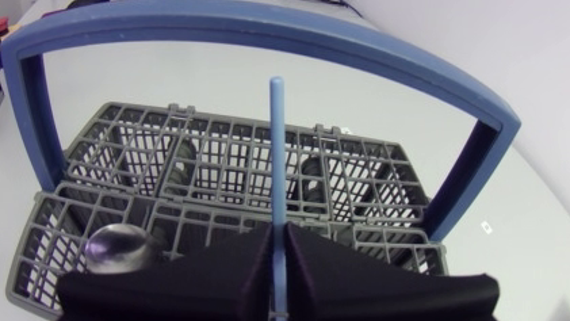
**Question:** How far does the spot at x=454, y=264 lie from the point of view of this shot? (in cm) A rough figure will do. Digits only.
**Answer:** 29

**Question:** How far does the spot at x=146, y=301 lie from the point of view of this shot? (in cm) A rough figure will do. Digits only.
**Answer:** 4

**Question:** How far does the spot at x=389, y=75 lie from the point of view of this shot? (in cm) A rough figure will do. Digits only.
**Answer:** 9

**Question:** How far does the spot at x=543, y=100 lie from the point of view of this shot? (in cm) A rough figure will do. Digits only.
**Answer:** 43

